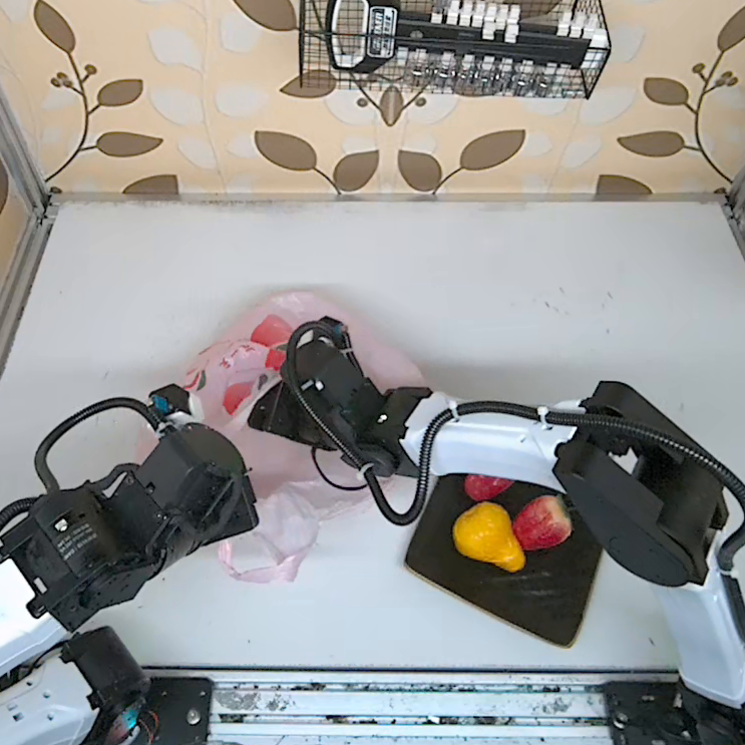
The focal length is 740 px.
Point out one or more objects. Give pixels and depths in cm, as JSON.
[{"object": "yellow fake pear", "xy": [482, 531], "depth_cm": 81.4}]
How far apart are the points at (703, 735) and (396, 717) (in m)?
0.289
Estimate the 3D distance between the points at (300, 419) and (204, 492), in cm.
25.7
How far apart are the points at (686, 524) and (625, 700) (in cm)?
36.1
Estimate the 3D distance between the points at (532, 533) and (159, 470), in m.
0.477
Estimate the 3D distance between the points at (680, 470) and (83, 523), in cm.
42.9
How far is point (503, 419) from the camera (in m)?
0.609
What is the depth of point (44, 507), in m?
0.527
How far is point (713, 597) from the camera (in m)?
0.566
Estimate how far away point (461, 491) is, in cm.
89.2
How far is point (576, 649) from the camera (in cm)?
79.3
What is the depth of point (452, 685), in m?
0.785
